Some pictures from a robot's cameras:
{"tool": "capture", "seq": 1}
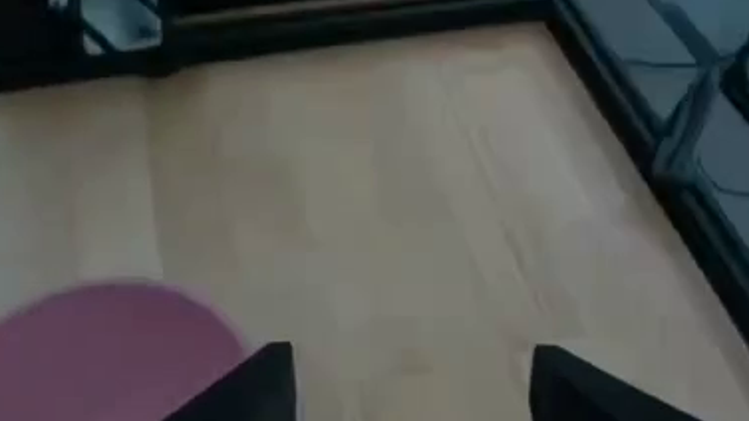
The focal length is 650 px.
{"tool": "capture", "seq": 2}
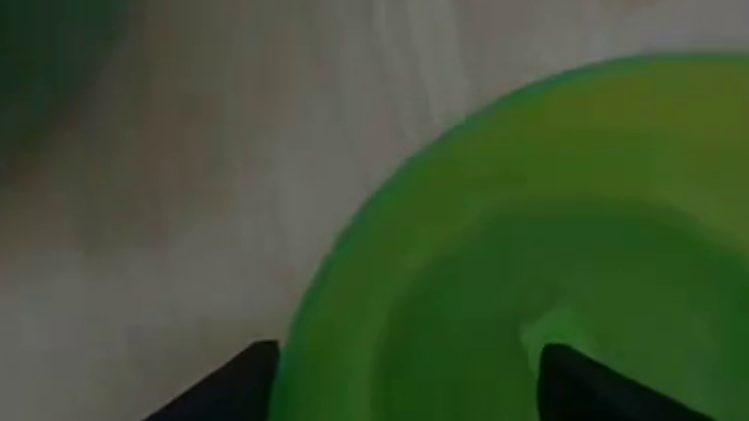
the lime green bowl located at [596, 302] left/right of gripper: Right
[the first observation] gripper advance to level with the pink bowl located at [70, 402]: 12.7 centimetres
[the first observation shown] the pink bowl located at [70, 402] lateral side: Left
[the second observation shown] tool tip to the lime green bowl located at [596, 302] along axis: 2.4 centimetres
